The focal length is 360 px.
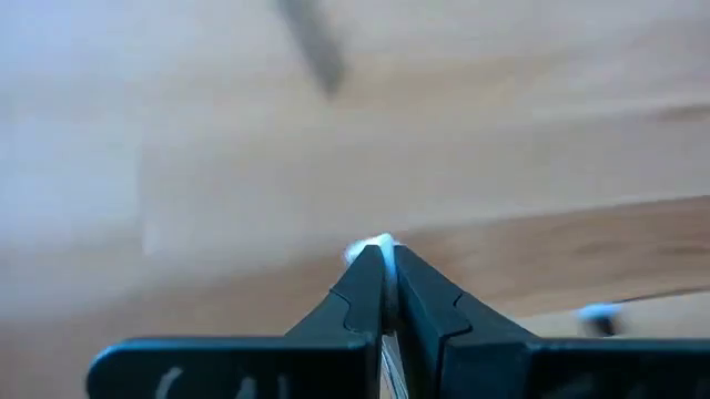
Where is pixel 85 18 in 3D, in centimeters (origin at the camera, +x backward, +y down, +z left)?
(-14.7, -7.7, 11.2)

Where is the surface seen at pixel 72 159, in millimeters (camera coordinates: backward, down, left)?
(-144, -18, 116)

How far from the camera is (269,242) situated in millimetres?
149

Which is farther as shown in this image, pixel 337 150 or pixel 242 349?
pixel 337 150

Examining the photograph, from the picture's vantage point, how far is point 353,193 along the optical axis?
15.2 cm

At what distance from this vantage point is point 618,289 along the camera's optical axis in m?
0.16

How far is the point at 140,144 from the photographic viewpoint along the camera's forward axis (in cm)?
14.6

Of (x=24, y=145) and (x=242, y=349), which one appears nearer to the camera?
(x=242, y=349)

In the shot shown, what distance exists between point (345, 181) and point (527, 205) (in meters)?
0.08

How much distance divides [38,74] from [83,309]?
9.7 centimetres

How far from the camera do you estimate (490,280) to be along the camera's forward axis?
0.15 m

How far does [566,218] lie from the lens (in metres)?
0.16

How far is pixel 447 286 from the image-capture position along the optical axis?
0.258 feet

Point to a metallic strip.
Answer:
(387, 355)

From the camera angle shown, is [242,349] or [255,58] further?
[255,58]

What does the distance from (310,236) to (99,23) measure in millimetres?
124

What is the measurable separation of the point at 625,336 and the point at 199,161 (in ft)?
0.67

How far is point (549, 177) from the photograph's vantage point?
15.8 cm
